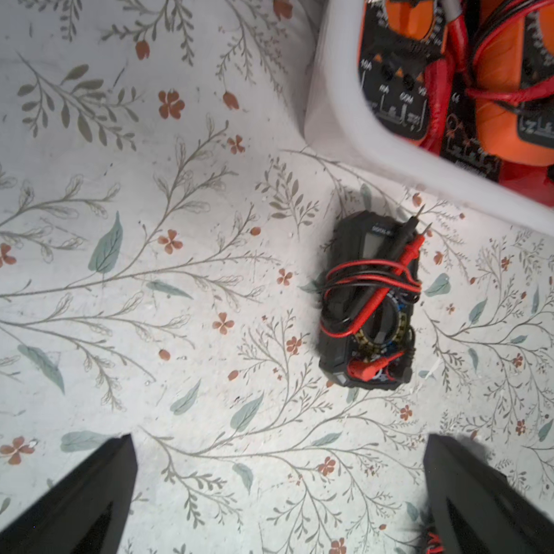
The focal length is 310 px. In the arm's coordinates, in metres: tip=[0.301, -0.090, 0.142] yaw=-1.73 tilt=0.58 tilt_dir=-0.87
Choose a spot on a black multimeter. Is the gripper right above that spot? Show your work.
Black multimeter: pixel (366, 231)
Where the gripper would land: (202, 349)
Error right in the picture: about 0.111 m
Error up in the picture: about 0.076 m
Picture right, in the arm's axes = (cos(yaw), sin(yaw)) = (cos(-1.73), sin(-1.73)) = (-0.159, -0.987)
Picture up, in the arm's axes = (-sin(yaw), cos(yaw)) = (0.987, -0.159)
Move = error right * picture right + error up * picture up = 0.111 * (-0.159, -0.987) + 0.076 * (0.987, -0.159) = (0.057, -0.122) m
Goal = tip + move = (0.301, -0.090) + (0.057, -0.122) = (0.358, -0.212) m
Length of the move = sqrt(0.057^2 + (-0.122)^2) = 0.135 m
Lined up (within 0.02 m)? 0.135 >= 0.02, so no
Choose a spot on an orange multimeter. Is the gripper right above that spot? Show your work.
Orange multimeter: pixel (532, 52)
Where the gripper would land: (202, 349)
Error right in the picture: about 0.190 m
Error up in the picture: about 0.177 m
Picture right, in the arm's axes = (cos(yaw), sin(yaw)) = (cos(-1.73), sin(-1.73)) = (-0.159, -0.987)
Picture up, in the arm's axes = (-sin(yaw), cos(yaw)) = (0.987, -0.159)
Move = error right * picture right + error up * picture up = 0.190 * (-0.159, -0.987) + 0.177 * (0.987, -0.159) = (0.144, -0.216) m
Goal = tip + move = (0.301, -0.090) + (0.144, -0.216) = (0.445, -0.306) m
Length of the move = sqrt(0.144^2 + (-0.216)^2) = 0.260 m
Lined up (within 0.02 m)? 0.260 >= 0.02, so no
